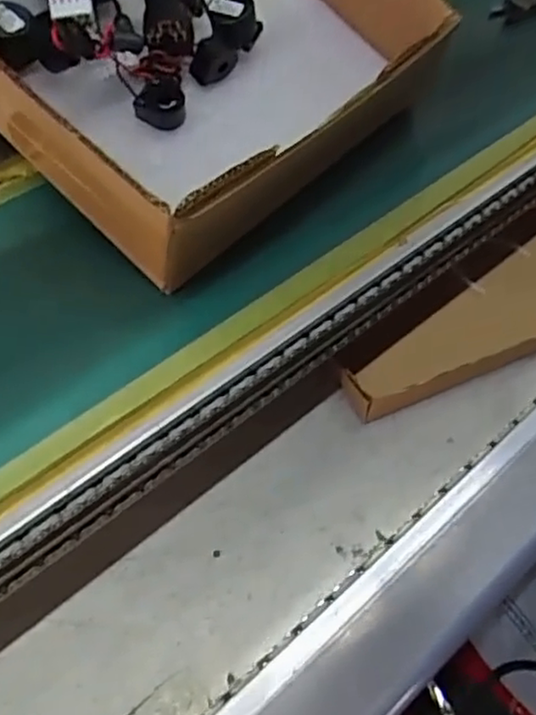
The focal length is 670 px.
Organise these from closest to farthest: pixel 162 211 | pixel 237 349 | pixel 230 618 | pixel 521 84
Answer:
1. pixel 162 211
2. pixel 237 349
3. pixel 230 618
4. pixel 521 84

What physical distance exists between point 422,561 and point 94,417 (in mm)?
161

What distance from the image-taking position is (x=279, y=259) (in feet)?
1.268

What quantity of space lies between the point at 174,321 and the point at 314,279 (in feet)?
0.260

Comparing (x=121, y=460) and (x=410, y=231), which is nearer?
(x=121, y=460)

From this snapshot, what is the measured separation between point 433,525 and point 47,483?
0.570 ft

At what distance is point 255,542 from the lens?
40.6cm

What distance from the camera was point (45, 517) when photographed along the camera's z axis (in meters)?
0.305

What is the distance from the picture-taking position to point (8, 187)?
16.17 inches

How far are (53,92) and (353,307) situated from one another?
0.207 metres

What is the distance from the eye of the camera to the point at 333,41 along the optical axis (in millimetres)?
471

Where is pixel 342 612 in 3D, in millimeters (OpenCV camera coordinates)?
(31, 107, 279)

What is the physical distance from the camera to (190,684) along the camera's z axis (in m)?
0.362

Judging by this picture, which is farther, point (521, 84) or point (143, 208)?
point (521, 84)

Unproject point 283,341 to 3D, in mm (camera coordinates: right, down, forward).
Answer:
(9, -9, 359)

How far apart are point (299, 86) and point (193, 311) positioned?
0.585 ft

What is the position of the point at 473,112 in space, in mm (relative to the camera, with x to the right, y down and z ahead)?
(141, -168, 456)

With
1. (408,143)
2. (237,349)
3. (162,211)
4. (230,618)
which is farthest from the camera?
(408,143)

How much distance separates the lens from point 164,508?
41.1 centimetres

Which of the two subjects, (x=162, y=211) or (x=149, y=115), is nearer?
(x=162, y=211)

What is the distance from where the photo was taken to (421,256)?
403 mm

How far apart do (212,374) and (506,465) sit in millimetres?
150

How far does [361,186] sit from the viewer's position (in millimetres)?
420
